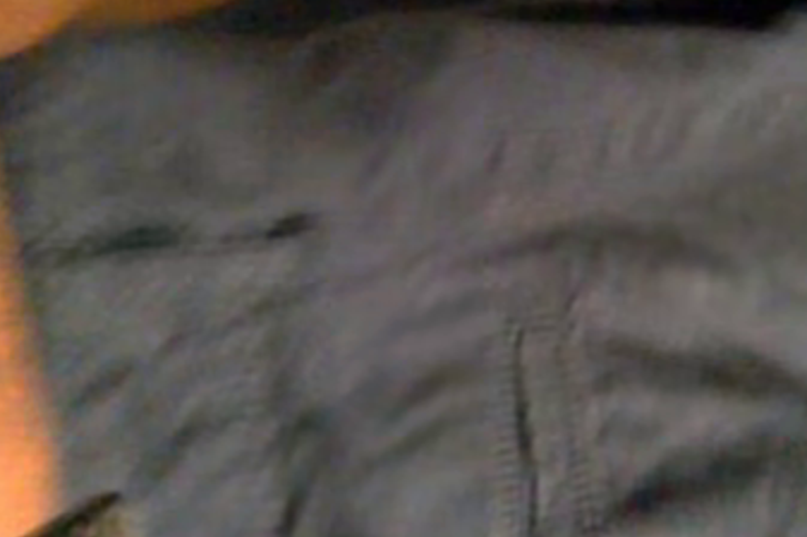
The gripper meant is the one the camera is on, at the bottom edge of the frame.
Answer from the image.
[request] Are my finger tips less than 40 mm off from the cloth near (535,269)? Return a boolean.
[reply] False
